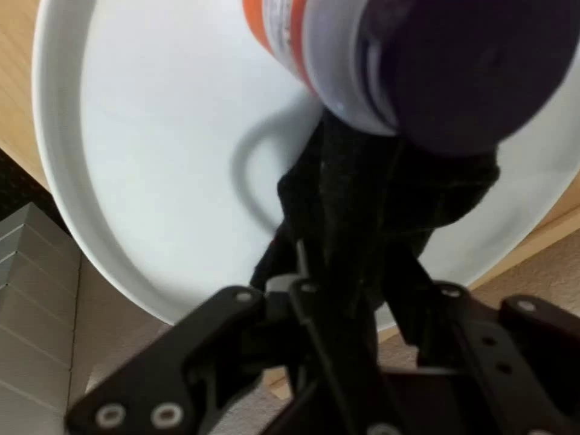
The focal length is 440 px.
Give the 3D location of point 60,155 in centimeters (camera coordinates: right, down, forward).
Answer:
(-8.4, -2.3, 15.9)

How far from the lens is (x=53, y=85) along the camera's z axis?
14.7 centimetres

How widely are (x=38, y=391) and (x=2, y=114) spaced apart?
500 millimetres

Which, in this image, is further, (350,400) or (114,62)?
(114,62)

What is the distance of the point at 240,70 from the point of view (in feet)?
0.585

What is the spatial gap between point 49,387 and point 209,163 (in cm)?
52.6

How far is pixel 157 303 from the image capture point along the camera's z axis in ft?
0.717

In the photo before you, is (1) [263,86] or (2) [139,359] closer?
(2) [139,359]

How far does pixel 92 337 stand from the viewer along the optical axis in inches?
26.09

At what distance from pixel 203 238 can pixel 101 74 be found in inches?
3.57

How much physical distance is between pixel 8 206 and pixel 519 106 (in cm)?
108.3

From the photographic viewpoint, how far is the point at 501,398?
0.255ft

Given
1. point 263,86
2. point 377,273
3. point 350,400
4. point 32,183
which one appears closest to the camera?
point 350,400

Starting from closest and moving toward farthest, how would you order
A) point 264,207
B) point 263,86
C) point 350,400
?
point 350,400
point 263,86
point 264,207

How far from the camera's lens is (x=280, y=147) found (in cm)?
20.2

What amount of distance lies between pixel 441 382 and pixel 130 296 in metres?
0.154

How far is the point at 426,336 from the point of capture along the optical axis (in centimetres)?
13.3

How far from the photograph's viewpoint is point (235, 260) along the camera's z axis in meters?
0.234

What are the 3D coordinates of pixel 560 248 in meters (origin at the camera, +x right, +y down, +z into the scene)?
(0.256, 0.029, 0.425)

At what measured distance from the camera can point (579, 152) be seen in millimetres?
241

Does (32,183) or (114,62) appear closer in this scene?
(114,62)

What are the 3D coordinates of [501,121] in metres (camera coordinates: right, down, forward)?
(0.046, -0.021, 0.097)

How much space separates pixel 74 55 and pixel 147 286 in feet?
0.363
